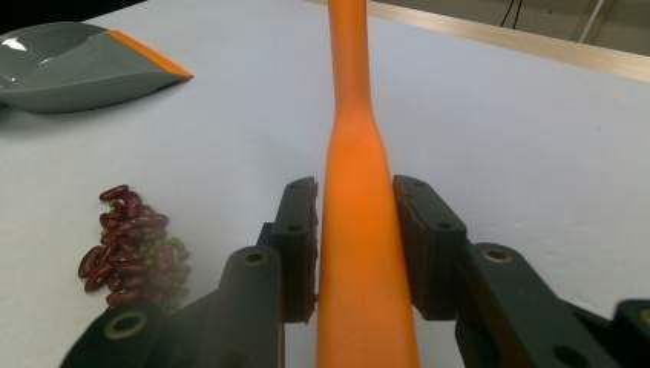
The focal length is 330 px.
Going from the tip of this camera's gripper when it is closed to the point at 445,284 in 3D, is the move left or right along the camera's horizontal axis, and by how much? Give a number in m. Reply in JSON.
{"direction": "right", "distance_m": 0.019}

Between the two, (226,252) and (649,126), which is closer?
(226,252)

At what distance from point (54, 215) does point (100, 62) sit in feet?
0.697

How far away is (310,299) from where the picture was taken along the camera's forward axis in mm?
79

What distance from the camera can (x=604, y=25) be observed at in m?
1.072

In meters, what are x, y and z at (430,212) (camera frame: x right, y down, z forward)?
(0.026, 0.007, 0.081)

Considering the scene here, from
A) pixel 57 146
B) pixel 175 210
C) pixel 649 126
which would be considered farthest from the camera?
pixel 57 146

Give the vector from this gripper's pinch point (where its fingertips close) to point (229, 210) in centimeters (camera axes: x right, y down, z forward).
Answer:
(-6.3, 0.7, 7.7)

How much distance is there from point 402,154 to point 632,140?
14.6 cm

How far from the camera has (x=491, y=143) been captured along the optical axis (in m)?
0.217

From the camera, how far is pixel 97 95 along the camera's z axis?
10.40 inches

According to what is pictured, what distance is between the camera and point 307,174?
0.206 metres

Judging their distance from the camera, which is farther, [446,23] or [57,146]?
[446,23]

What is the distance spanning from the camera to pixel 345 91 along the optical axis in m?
0.123

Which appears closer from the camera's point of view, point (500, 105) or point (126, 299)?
point (126, 299)

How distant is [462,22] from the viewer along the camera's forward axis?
0.403 metres

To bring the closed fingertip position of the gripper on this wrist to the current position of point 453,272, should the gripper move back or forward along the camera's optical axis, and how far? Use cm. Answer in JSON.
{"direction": "back", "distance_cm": 3.8}

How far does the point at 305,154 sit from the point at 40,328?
0.160 meters

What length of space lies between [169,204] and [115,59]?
23.4cm

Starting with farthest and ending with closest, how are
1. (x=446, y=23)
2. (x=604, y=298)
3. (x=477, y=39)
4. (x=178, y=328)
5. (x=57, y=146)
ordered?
(x=446, y=23) > (x=477, y=39) > (x=57, y=146) > (x=604, y=298) > (x=178, y=328)

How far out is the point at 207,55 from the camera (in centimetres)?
33.6

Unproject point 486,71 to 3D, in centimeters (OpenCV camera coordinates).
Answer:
(13.9, -9.6, 28.1)

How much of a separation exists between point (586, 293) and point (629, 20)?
1339 millimetres

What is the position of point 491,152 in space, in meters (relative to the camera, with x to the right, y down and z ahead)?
(0.106, -0.020, 0.210)

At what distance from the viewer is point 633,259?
0.504 ft

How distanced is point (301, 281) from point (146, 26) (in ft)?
1.455

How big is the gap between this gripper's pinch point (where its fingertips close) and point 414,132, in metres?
0.136
